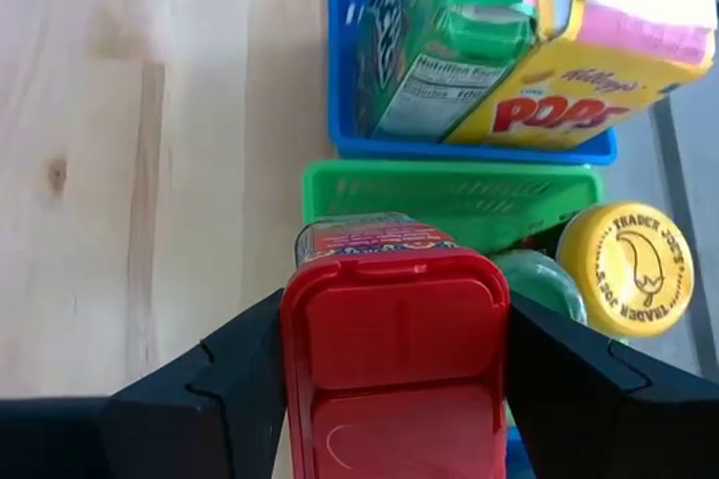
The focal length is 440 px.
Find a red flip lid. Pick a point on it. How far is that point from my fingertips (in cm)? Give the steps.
Where the fingertips would meet: at (402, 310), depth ≈ 10.9 cm
Red flip lid: at (394, 337), depth ≈ 8.3 cm
Forward = object depth − fingertip depth = 8.3 − 10.9 = -2.6 cm
Right of the fingertips ≈ -0.4 cm
Down from the fingertips ≈ 0.1 cm
Total distance = √(forward² + right² + down²) = √((-2.6)² + (-0.4)² + 0.1²) = 2.6 cm
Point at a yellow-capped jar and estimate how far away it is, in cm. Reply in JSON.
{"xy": [623, 268], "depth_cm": 15.0}
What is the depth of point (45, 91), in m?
0.224
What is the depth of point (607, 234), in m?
0.150
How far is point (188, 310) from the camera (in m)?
0.220
